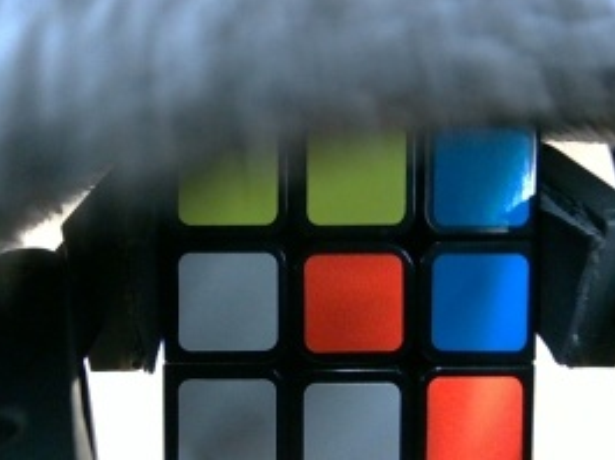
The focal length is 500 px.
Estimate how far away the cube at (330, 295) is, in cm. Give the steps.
True size ~ 5.7 cm
Edge pixels: (163, 295), (532, 295)
Size in the image = 532 - 163 = 369 px
Depth = focal length * true size / size in the image = 500 * 5.7 / 369 = 7.7 cm
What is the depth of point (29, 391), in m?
0.051
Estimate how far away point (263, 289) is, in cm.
7.7
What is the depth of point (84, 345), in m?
0.073
